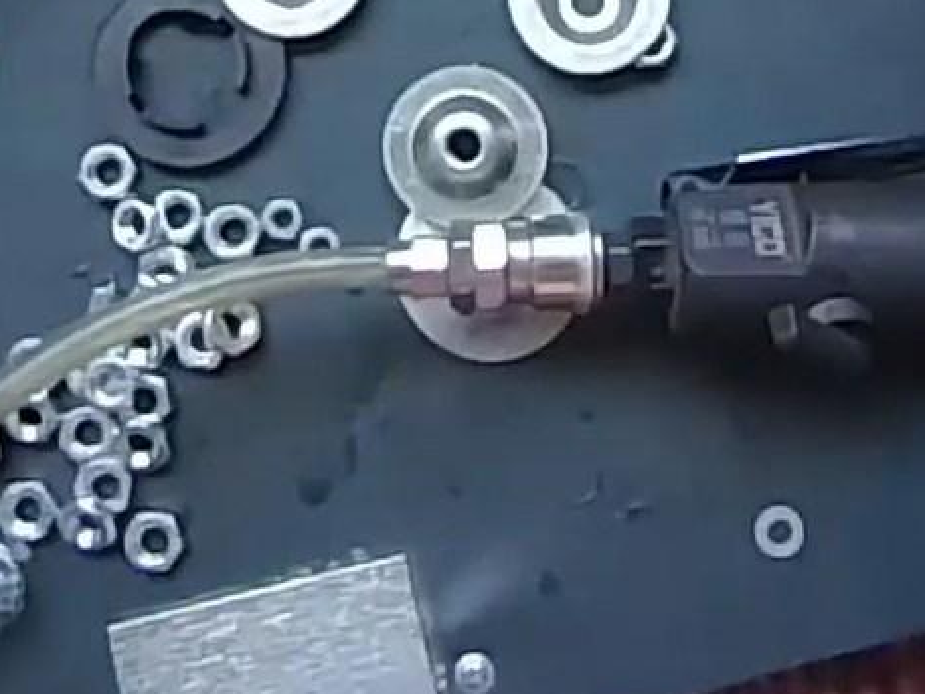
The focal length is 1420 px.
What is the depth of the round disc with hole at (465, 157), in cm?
34.8
